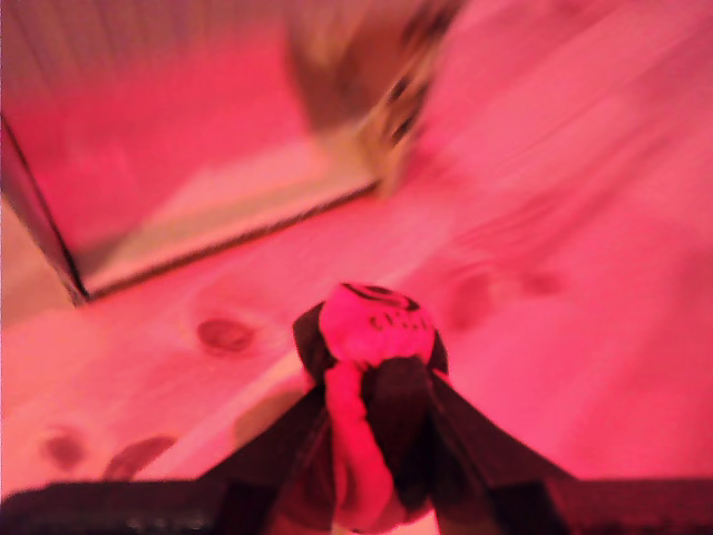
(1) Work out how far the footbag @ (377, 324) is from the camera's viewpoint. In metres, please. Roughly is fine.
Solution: Somewhere near 0.10 metres.
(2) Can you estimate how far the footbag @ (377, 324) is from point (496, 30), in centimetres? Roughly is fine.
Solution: ~35 centimetres
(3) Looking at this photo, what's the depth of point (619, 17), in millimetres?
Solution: Looks like 418 millimetres.
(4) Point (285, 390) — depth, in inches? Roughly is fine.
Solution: Close to 9 inches.
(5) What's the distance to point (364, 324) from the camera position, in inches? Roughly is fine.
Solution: The camera is 4 inches from point (364, 324).
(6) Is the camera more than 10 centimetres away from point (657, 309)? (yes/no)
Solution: Yes.
